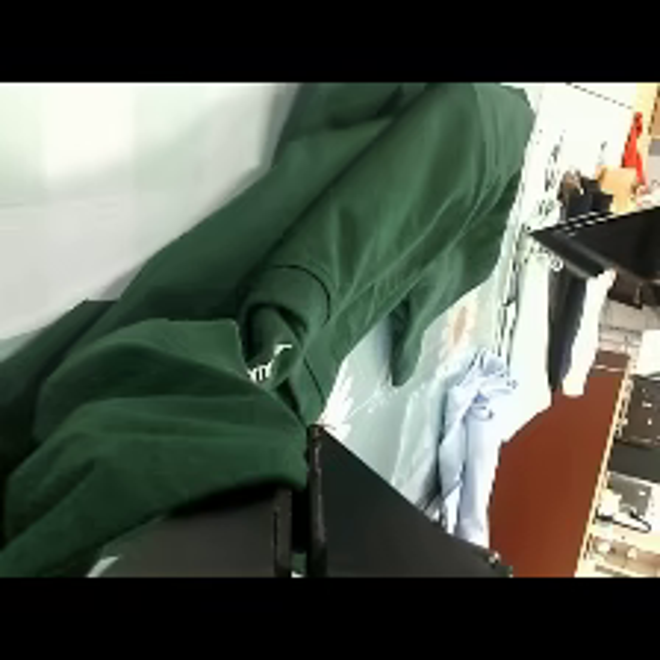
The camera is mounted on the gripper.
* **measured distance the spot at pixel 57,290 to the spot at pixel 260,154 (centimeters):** 12
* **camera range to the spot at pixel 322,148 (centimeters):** 31
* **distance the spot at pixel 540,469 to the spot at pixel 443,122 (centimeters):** 499
